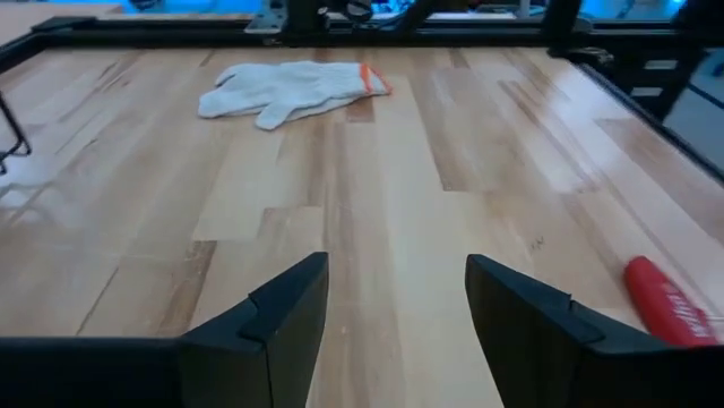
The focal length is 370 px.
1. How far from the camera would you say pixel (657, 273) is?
0.206 m
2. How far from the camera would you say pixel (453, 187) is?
0.286 m
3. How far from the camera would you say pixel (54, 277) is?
0.218 m
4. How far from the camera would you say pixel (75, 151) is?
0.320 m
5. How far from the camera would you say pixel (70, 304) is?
0.204 m
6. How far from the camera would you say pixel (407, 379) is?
0.176 m
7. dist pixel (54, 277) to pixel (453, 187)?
0.271 m
